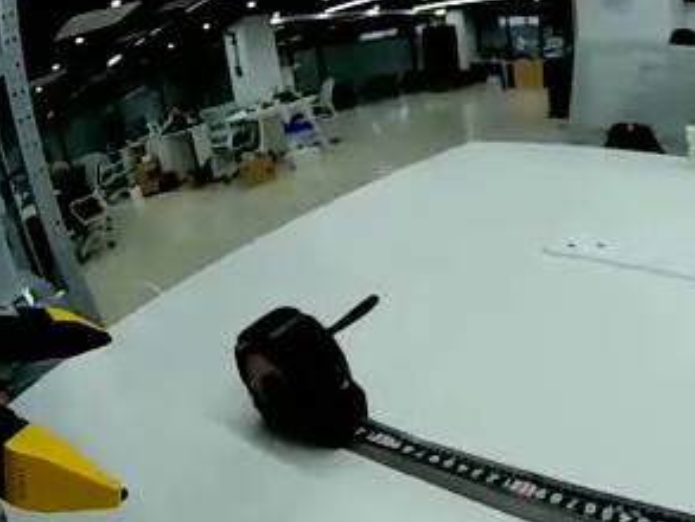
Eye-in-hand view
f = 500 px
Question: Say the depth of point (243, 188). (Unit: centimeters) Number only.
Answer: 455.2

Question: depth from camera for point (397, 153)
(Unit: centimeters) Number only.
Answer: 421.0

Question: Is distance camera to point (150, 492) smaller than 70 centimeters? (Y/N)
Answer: Y

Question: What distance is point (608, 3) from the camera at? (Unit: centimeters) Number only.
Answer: 383.9

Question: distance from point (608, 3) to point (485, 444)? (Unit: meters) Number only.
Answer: 4.942

